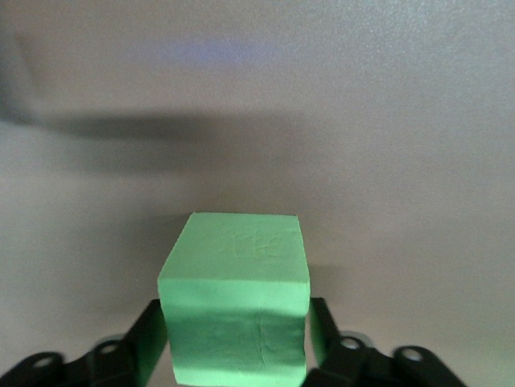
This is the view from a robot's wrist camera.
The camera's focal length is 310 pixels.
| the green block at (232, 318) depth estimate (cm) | 13 |
